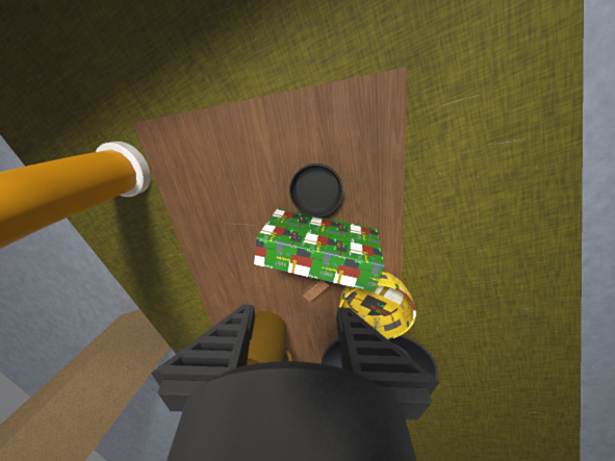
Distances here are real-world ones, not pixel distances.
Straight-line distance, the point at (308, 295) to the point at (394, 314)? 15.9 centimetres
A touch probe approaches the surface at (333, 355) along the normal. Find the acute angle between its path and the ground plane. 67 deg
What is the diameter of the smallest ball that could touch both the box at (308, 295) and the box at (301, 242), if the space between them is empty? 6.7 centimetres
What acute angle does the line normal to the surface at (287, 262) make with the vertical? 0 deg
